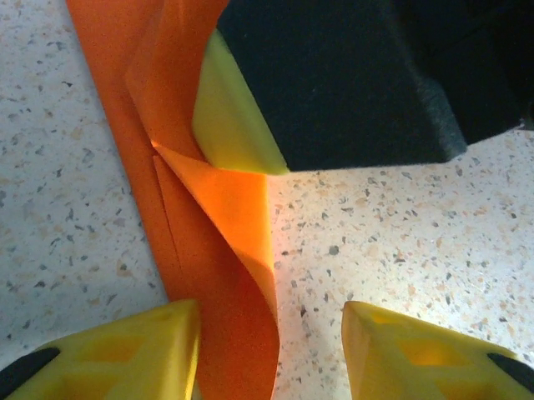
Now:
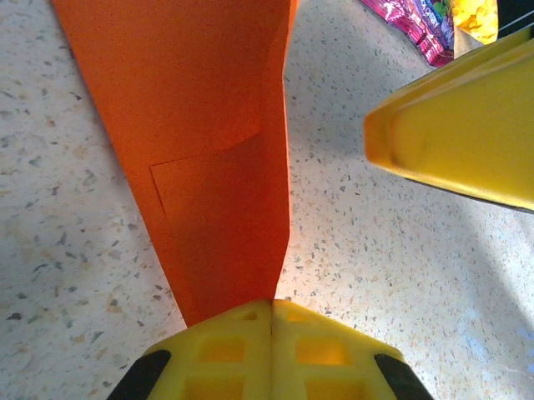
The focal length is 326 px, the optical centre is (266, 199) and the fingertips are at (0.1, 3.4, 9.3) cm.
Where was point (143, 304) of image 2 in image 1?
[152, 267]
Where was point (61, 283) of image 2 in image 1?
[74, 253]
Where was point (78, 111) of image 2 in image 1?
[71, 96]
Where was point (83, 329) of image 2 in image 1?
[97, 292]
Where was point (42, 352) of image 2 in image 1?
[65, 313]
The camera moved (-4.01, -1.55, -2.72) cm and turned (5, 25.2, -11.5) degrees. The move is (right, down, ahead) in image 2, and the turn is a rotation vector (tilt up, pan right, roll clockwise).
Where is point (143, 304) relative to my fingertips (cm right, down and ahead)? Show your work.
Match in image 1: (152, 267)
Lens distortion: small
Corrected for the turn = (152, 267) rotated by (-5, -25.2, 11.5) degrees = (-81, 275)
Parallax in x = -81 - 143 = -224 px
Pixels from centre = -81 - 266 = -347 px
Depth = (focal length * move right - pixels from centre * move ahead) / parallax = (326 * (-4.01) - (-347) * (-2.72)) / (-224) = (-1307.26 - 943.84) / (-224) = -2251.1 / (-224) = 10.0 cm
Right of the camera = (x - centre x) * depth / focal length = (143 - 266) * 10.0 / 326 = -3.8 cm
Down from the camera = (y - centre y) * depth / focal length = (304 - 199) * 10.0 / 326 = 3.2 cm
From the fingertips = (right, down, depth) - fingertips = (-3.8, 3.2, 10.0) - (0.1, 3.4, 9.3) = (-3.9, -0.2, 0.7) cm
Between the fingers? maybe
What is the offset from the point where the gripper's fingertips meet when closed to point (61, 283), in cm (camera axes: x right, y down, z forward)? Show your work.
Match in image 1: (74, 253)
Lens distortion: small
Corrected for the turn = (74, 253) rotated by (-5, -25.2, 11.5) degrees = (-236, 239)
Parallax in x = -236 - 61 = -297 px
Pixels from centre = -236 - 266 = -502 px
Depth = (focal length * move right - pixels from centre * move ahead) / parallax = (326 * (-4.01) - (-502) * (-2.72)) / (-297) = (-1307.26 - 1365.44) / (-297) = -2672.7 / (-297) = 9.0 cm
Right of the camera = (x - centre x) * depth / focal length = (61 - 266) * 9.0 / 326 = -5.7 cm
Down from the camera = (y - centre y) * depth / focal length = (283 - 199) * 9.0 / 326 = 2.3 cm
From the fingertips = (right, down, depth) - fingertips = (-5.7, 2.3, 9.0) - (0.1, 3.4, 9.3) = (-5.8, -1.1, -0.3) cm
Between the fingers? no
